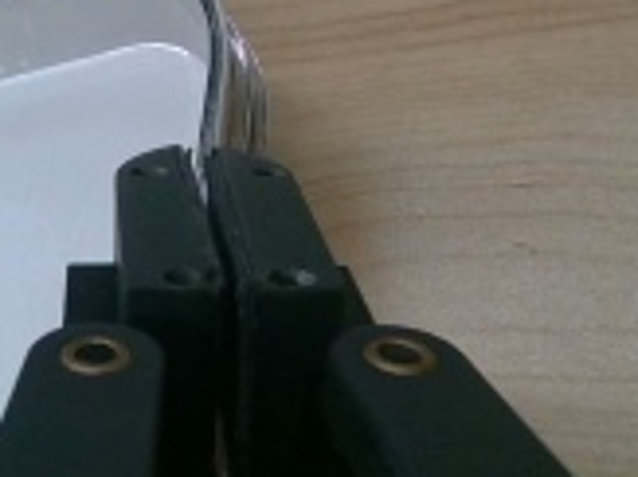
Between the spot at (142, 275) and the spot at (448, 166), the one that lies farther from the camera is the spot at (448, 166).
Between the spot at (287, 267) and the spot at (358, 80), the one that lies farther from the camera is the spot at (358, 80).
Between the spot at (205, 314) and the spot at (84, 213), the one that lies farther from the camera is the spot at (84, 213).
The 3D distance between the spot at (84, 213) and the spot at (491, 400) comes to 11 cm.
